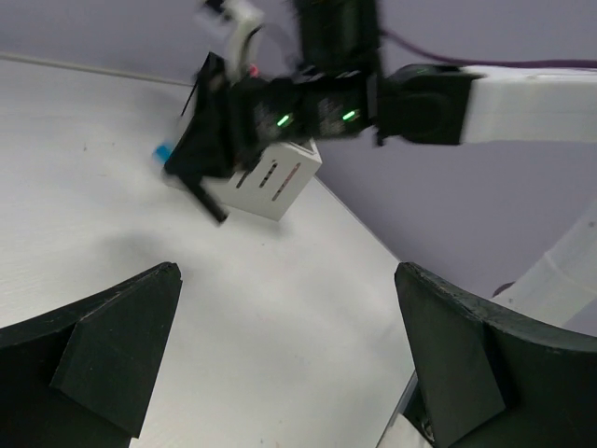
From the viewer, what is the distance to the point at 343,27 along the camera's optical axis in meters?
0.271

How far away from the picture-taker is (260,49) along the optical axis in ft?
2.942

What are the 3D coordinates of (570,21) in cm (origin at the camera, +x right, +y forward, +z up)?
(43.1, 58.0, 33.2)

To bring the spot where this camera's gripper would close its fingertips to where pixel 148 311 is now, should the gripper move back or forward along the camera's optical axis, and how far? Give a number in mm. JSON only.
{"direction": "back", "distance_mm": 28}

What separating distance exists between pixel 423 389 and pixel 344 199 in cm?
75.1

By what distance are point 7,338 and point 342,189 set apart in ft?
2.650

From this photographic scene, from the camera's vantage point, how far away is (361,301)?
58.3 centimetres

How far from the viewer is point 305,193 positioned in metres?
0.738

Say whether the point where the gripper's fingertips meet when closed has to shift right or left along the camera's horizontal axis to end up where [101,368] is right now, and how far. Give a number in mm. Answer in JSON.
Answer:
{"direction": "left", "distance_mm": 46}

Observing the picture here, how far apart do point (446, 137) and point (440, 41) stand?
1.624ft

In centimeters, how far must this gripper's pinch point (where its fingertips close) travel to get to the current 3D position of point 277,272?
36.9

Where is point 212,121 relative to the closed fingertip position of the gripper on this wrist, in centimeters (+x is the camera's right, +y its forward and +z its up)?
(-7.2, 17.1, 11.1)

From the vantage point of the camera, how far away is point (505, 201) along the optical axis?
68.3cm

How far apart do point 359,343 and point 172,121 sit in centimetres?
48.8

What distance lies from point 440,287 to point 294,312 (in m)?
0.381

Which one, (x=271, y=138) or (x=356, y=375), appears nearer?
(x=271, y=138)

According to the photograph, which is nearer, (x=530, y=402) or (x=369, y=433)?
(x=530, y=402)

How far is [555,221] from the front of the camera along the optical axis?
647 millimetres

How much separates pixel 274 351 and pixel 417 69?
0.319m

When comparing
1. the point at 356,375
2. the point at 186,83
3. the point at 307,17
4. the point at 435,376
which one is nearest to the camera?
the point at 435,376

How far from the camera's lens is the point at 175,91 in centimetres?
73.8

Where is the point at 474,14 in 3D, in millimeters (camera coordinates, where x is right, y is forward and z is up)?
(309, 644, 383)

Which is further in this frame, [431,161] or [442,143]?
[431,161]

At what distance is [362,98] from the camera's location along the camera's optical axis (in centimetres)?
30.3

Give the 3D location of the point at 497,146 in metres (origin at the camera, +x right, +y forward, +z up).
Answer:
(0.364, 0.671, 0.154)

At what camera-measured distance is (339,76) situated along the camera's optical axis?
300 mm

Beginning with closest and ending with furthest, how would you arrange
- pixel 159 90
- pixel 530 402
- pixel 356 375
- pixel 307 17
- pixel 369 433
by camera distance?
pixel 530 402 < pixel 307 17 < pixel 369 433 < pixel 356 375 < pixel 159 90
